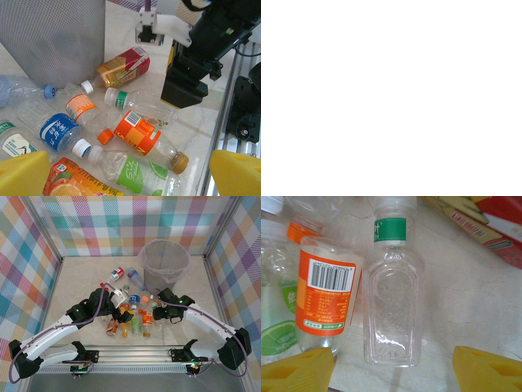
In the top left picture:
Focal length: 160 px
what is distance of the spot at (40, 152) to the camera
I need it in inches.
Its depth is about 3.3 inches.
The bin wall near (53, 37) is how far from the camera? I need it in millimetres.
It's 276 millimetres away.
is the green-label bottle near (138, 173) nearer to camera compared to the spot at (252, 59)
yep
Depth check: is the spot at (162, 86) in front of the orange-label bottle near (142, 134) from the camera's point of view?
nope
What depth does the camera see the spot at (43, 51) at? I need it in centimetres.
The depth is 29.7 centimetres.
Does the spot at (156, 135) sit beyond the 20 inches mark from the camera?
nope
